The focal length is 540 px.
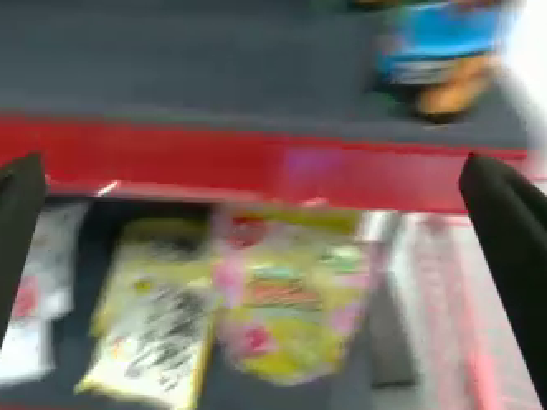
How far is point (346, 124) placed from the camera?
1.018 ft

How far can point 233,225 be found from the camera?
0.567 metres

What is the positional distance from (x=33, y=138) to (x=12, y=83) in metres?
0.045

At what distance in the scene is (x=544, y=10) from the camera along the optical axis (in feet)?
8.510

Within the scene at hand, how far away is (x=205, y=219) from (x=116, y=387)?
27.0 centimetres

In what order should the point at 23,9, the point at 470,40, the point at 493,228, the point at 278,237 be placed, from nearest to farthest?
the point at 493,228 < the point at 470,40 < the point at 23,9 < the point at 278,237

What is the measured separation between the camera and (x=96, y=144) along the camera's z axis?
299 millimetres

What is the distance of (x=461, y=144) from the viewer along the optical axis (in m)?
0.315

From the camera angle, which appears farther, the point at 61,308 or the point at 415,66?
the point at 61,308

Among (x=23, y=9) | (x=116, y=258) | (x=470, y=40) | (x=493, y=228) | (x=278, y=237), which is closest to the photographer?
(x=493, y=228)

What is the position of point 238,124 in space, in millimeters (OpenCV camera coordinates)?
(-21, -45, 303)

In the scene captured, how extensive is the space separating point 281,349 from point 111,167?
0.370 m

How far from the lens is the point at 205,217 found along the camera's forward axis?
2.545 ft

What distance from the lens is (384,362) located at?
1.176 m

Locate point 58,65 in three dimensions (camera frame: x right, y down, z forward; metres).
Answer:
(-0.138, -0.089, 0.330)

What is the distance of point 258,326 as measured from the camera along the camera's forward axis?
0.600 m

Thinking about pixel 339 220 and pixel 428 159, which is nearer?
pixel 428 159

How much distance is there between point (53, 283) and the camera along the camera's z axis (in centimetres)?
65.9

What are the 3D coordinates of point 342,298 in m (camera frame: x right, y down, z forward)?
(0.067, 0.095, 0.562)

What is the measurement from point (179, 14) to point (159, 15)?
0.015m

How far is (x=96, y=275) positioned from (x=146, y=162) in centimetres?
45.9

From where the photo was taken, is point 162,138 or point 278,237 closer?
point 162,138

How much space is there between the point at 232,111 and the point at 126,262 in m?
0.458
